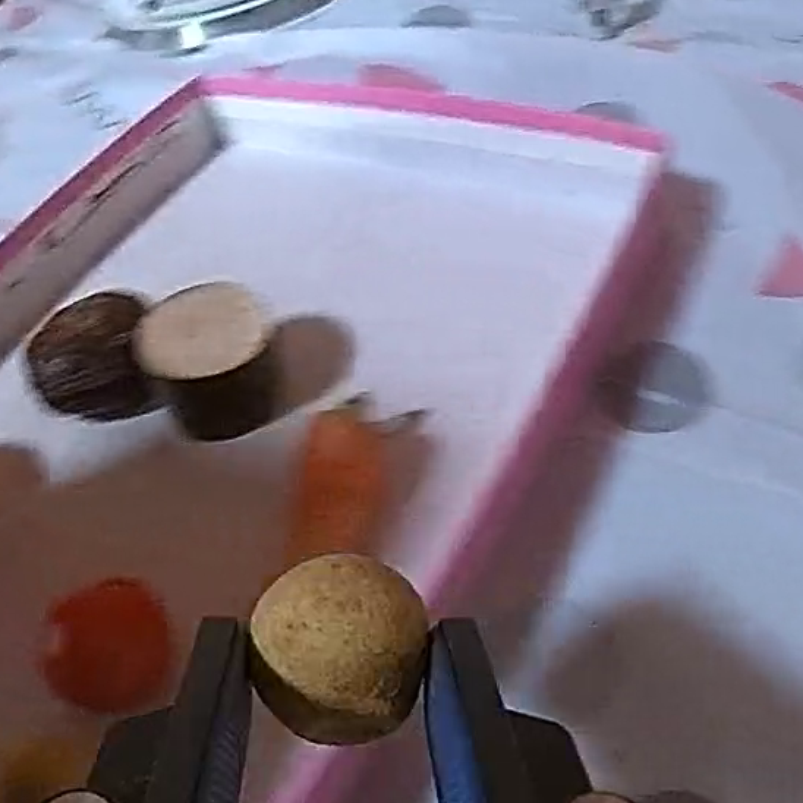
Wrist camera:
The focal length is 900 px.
vertically in the picture, does the pink tray near (440,255) go down or up to reach the small yellow-brown fruit near (342,624)?
down
The small yellow-brown fruit near (342,624) is where the pink tray near (440,255) needs to go. Does it have to move closer to the camera or farther from the camera?
closer
Hey, can you tell me if the small yellow-brown fruit near (342,624) is narrower than 5 centimetres?
yes
